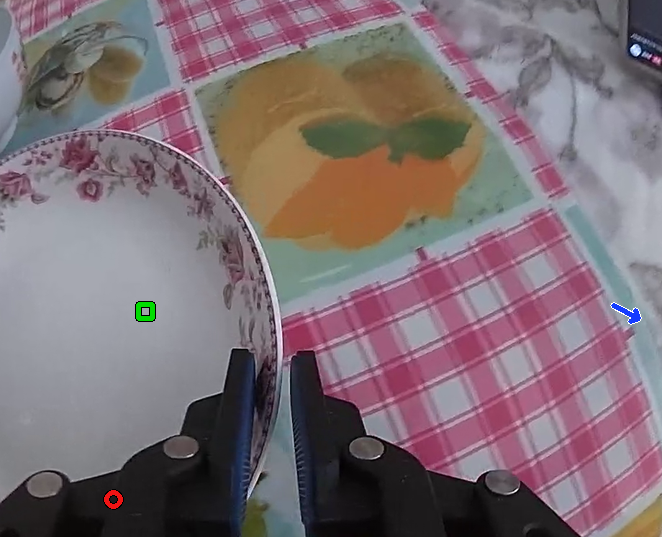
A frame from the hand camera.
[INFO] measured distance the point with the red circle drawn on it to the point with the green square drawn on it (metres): 0.097
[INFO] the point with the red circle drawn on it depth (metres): 0.059
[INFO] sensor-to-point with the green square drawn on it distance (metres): 0.148
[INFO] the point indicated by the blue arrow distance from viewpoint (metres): 0.146
